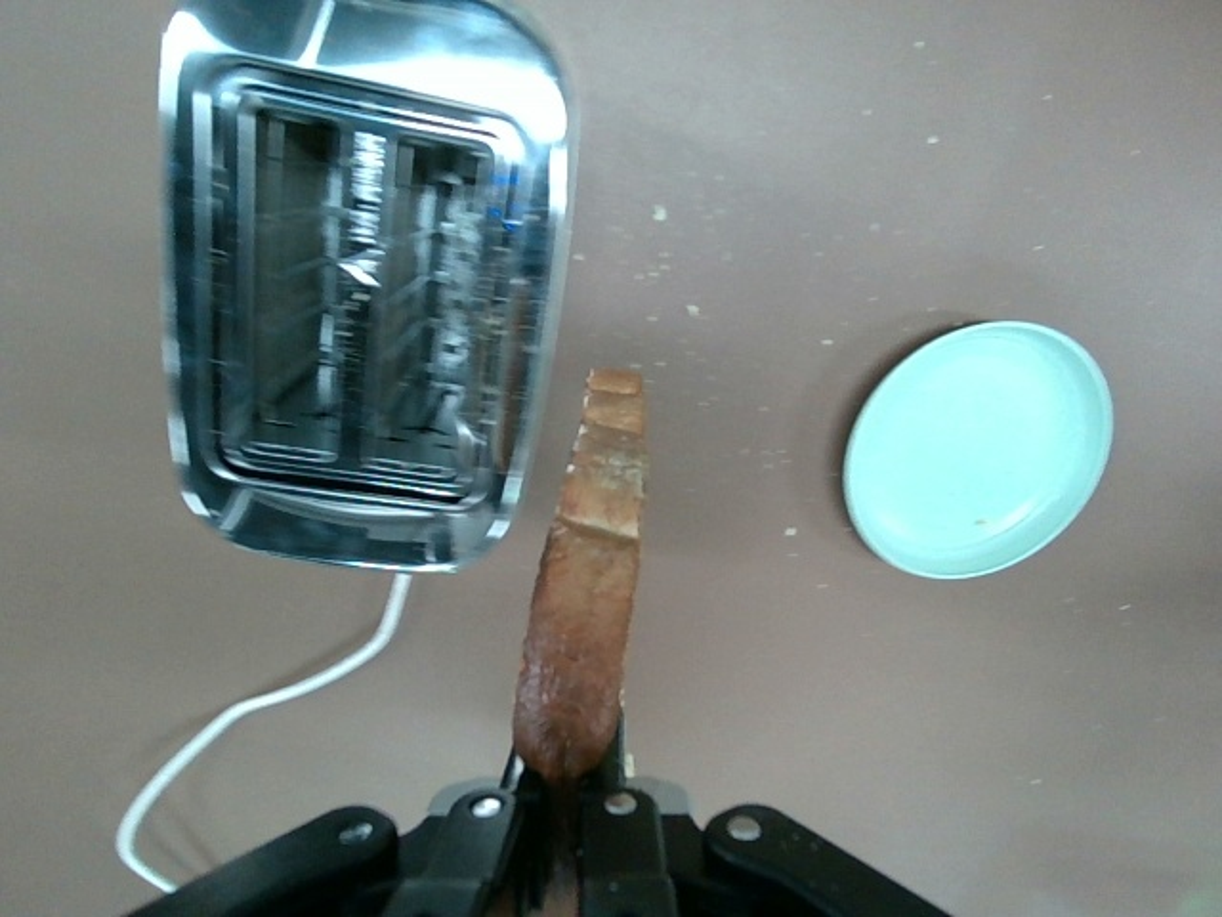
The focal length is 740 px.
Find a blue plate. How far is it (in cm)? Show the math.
Pixel: (982, 438)
Edges: (876, 552), (1080, 348)
Apparent size = sqrt((1080 - 876)^2 + (552 - 348)^2) = 288 px
Physical size: about 20.1 cm
Distance from the camera = focal length * physical size / apparent size = 740 * 20.1 / 288 = 51.6 cm
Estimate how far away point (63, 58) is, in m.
0.410
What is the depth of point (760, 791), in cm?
66.4
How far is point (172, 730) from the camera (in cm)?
57.8
